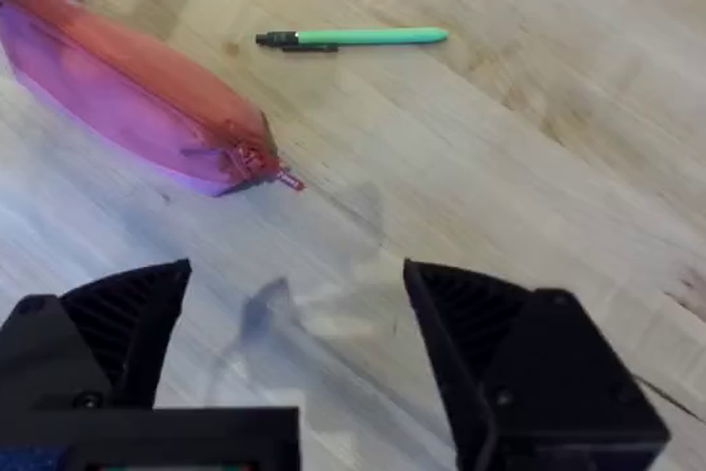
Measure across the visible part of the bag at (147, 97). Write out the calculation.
Physical span ≈ 7.8 cm
Opposite edges: (120, 145), (174, 51)
Span in pixels = √((174 − 120)² + (145 − 51)²) = 108 px
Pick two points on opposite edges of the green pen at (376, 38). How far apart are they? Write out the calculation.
Physical span ≈ 14.5 cm
Opposite edges: (258, 43), (447, 36)
Span in pixels = √((447 − 258)² + (43 − 36)²) = 189 px
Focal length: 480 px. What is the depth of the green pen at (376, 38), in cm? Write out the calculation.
Distance from the camera = focal length × physical span ÷ span in pixels = 480 × 14.5 ÷ 189 = 36.8 cm
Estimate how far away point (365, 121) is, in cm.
37.0
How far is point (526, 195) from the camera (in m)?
0.353
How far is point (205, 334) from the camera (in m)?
0.371
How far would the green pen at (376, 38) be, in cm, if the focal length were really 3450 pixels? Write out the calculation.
Distance from the camera = focal length × physical span ÷ span in pixels = 3450 × 14.5 ÷ 189 = 264.7 cm
